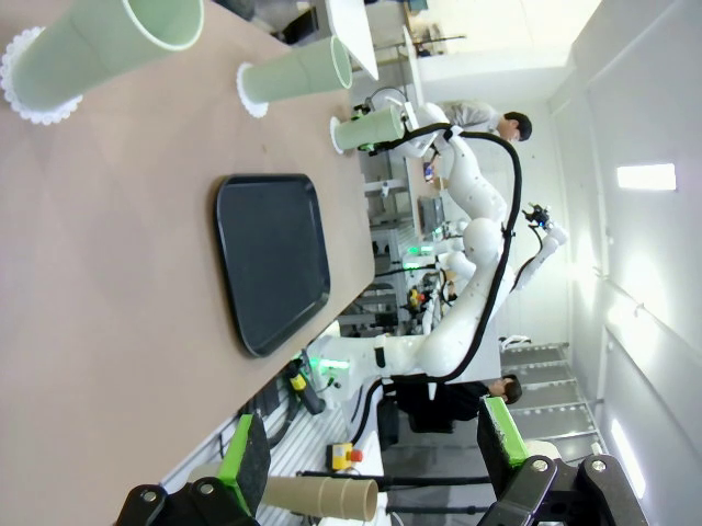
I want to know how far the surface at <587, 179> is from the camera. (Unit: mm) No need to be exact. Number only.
3860
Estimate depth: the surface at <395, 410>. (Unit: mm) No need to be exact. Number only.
2608
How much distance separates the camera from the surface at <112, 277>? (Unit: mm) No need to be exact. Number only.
337
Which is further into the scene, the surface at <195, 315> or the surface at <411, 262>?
surface at <411, 262>
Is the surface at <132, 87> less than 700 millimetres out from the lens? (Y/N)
Y
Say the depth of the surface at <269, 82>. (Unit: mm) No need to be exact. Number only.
570
